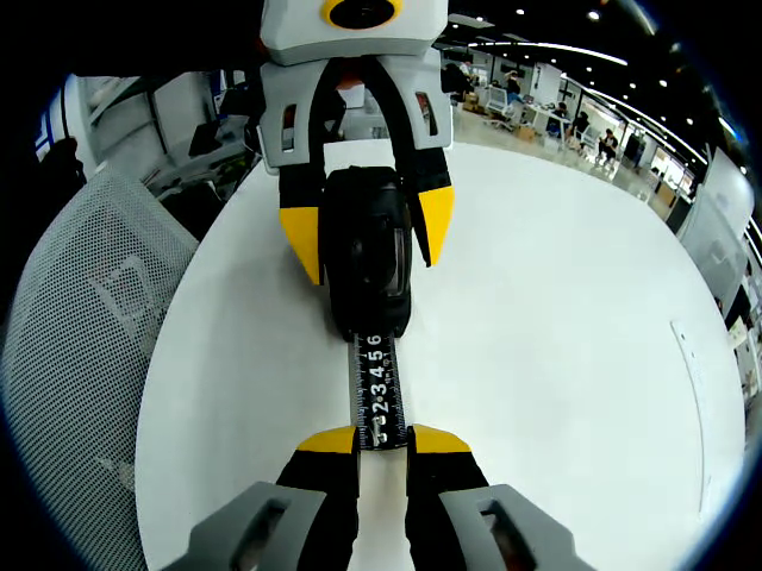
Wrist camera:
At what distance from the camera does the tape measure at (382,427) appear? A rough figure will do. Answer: About 5 in
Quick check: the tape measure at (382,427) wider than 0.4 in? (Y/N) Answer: Y
